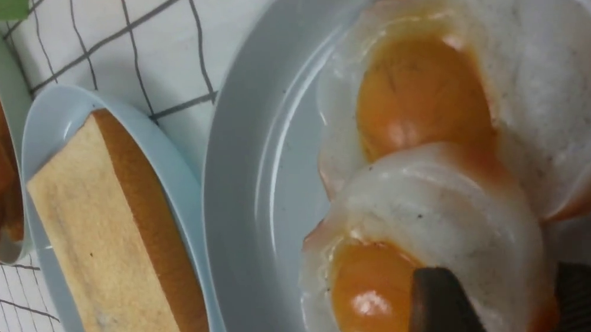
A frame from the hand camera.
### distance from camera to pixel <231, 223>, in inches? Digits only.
7.6

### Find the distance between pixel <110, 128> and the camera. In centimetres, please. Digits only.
23.7

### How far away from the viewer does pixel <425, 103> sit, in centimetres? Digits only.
12.7

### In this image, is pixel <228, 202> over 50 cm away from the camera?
no

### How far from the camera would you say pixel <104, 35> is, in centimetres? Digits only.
25.7

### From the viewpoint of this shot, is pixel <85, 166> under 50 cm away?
yes

